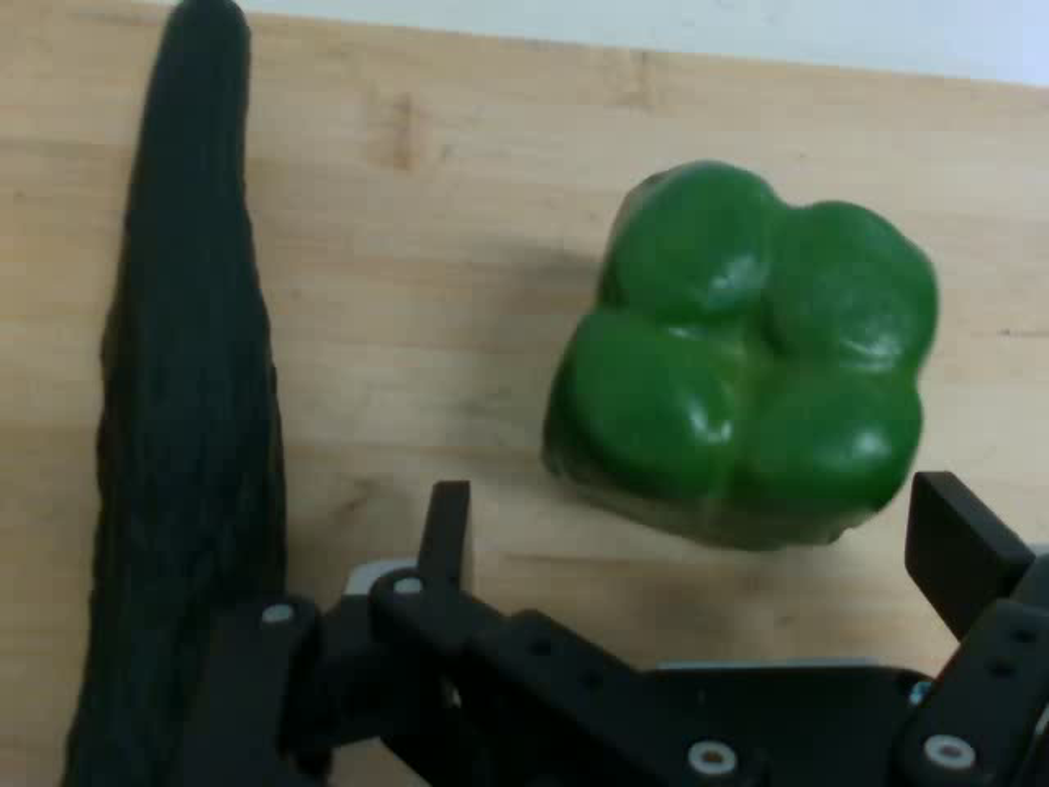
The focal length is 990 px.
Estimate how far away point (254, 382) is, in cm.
20.8
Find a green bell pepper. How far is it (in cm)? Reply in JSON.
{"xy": [748, 359], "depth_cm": 16.9}
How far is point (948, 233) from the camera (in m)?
0.268
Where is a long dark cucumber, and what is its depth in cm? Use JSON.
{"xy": [182, 445], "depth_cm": 19.7}
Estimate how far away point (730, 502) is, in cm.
17.2
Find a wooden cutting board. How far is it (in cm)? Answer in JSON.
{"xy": [426, 328], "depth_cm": 24.3}
